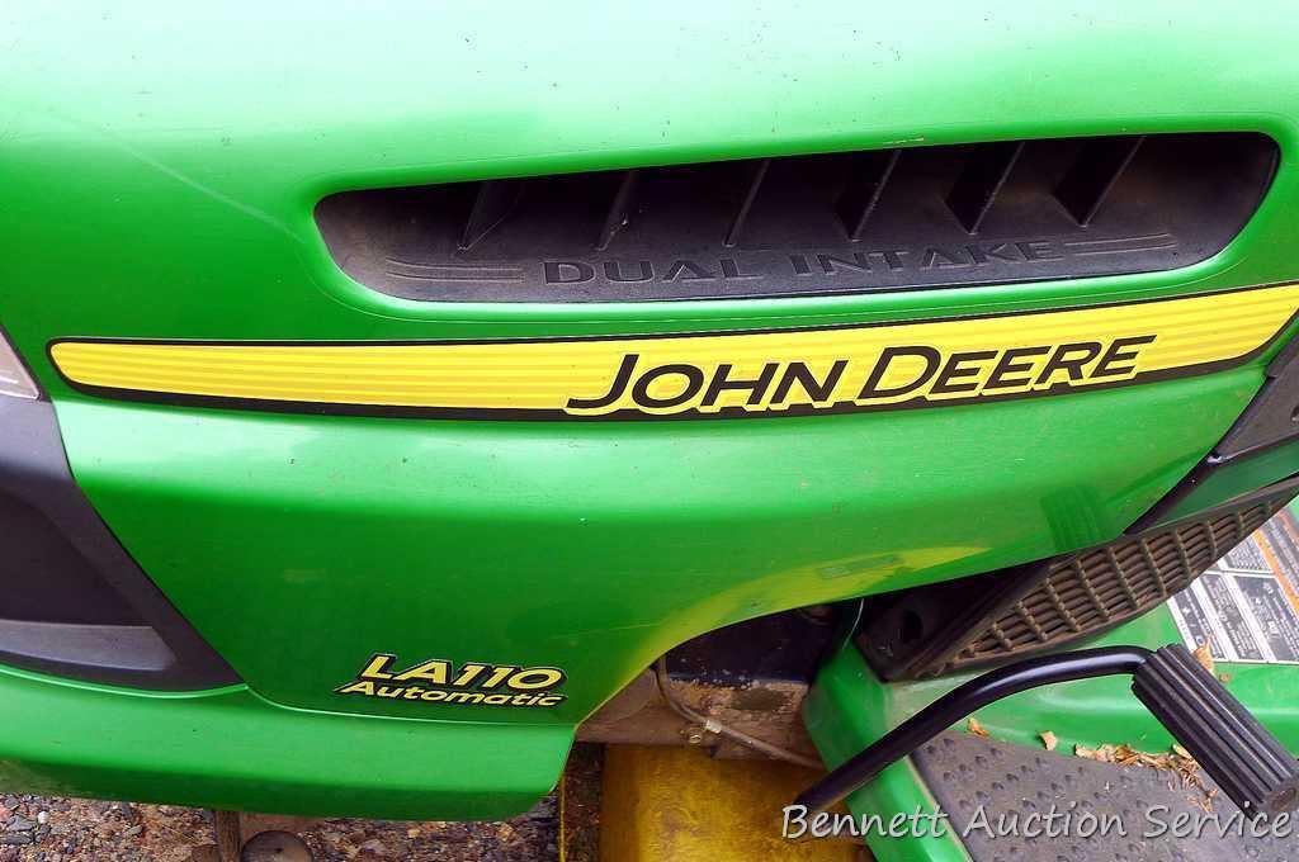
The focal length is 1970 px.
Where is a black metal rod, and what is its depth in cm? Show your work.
Position in the image: (968, 706)
Edge pixels: (794, 800), (1142, 647)
Apparent span = √((1142 − 794)² + (800 − 647)²) = 380 px
True span ≈ 20.5 cm
Distance from the camera = focal length × true span / apparent span = 1970 × 20.5 / 380 = 106.3 cm
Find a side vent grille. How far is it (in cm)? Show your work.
Position in the image: (809, 223)
Edge pixels: (335, 250), (1264, 192)
Apparent span = √((1264 − 335)² + (250 − 192)²) = 931 px
True span ≈ 41.5 cm
Distance from the camera = focal length × true span / apparent span = 1970 × 41.5 / 931 = 87.8 cm
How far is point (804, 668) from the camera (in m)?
1.185
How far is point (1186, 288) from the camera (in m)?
0.900
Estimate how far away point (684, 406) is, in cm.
86.3
